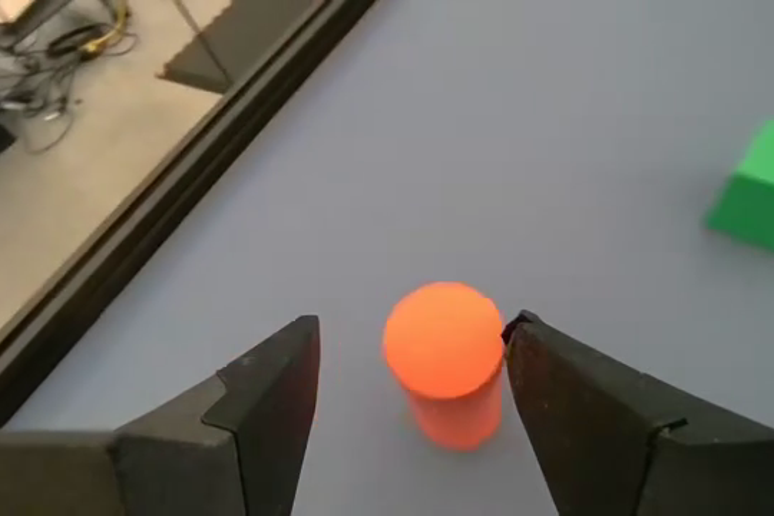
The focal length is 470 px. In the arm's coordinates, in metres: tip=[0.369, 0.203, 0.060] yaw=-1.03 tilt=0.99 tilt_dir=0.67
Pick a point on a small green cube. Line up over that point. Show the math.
Small green cube: pixel (767, 212)
Going straight down, the gripper lands at: (412, 348)
Gap right in the image ≈ 0.121 m
Gap up in the image ≈ 0.057 m
Image right, in the arm's axes = (cos(yaw), sin(yaw)) = (cos(-1.03), sin(-1.03)) = (0.515, -0.857)
Image up, in the arm's axes = (-sin(yaw), cos(yaw)) = (0.857, 0.515)
Move = gap right × image right + gap up × image up = 0.121 × (0.515, -0.857) + 0.057 × (0.857, 0.515) = (0.111, -0.074) m
Target = tip + move = (0.369, 0.203) + (0.111, -0.074) = (0.480, 0.129) m
Distance to move = √(0.111² + (-0.074)²) = 0.133 m
Lined up already (within 0.02 m)? 0.133 ≥ 0.02, so no
